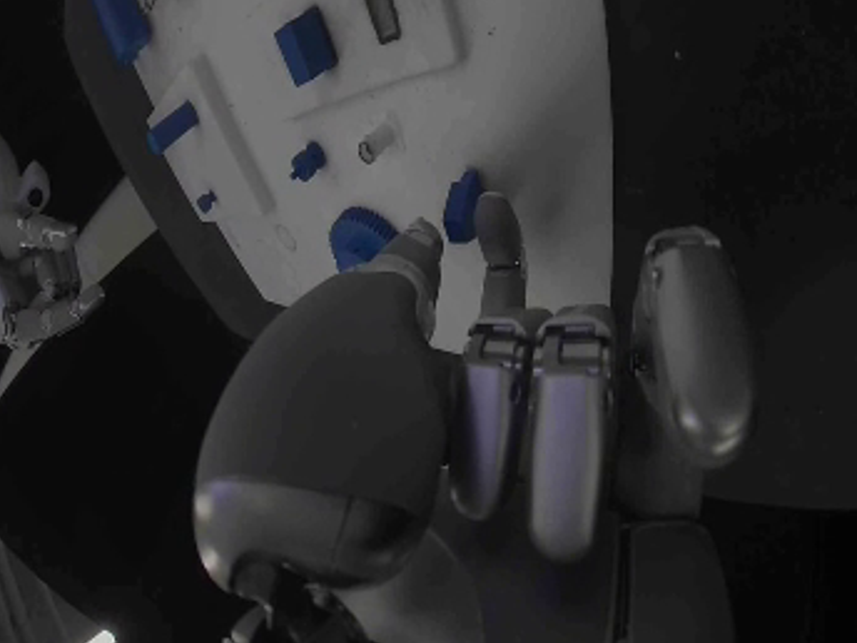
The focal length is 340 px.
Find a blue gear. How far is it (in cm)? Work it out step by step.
Pixel: (359, 235)
Edge pixels: (334, 258), (377, 215)
Span in pixels = sqrt((377 - 334)**2 + (258 - 215)**2) = 61 px
Actual span ~ 3.8 cm
Distance = focal length * actual span / span in pixels = 340 * 3.8 / 61 = 21.2 cm
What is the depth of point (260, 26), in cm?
13.7
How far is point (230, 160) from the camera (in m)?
0.215
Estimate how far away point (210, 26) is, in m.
0.162
